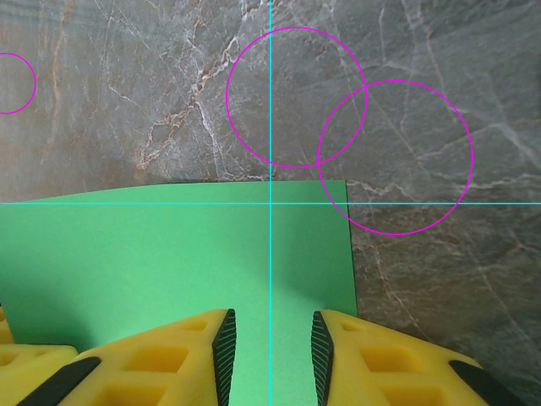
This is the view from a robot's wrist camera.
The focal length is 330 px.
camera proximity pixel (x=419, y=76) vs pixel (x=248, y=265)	Pixel (x=419, y=76)
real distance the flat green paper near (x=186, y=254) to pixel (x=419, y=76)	10.6 cm
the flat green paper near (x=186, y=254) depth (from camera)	13.4 cm
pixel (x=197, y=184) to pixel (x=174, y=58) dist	4.5 cm
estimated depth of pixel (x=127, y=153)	15.7 cm
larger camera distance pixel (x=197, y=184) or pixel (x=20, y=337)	Pixel (x=20, y=337)
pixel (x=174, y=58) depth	11.5 cm
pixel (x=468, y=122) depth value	5.8 cm
